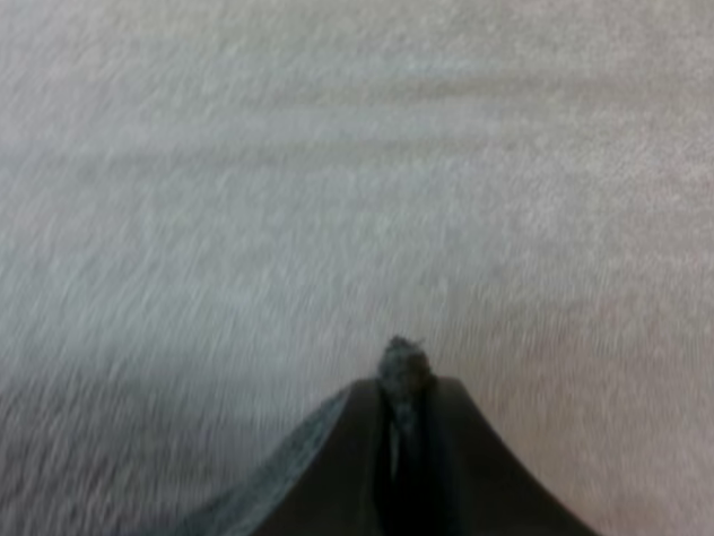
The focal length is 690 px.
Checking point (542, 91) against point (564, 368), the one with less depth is point (564, 368).
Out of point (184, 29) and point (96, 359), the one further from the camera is point (184, 29).
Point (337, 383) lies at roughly 0.357 meters from the camera.
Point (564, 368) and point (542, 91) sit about 0.180 meters from each other.
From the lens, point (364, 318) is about 0.371 meters away.
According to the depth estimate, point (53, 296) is 0.372 meters from the camera.
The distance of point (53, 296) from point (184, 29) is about 0.190 meters.
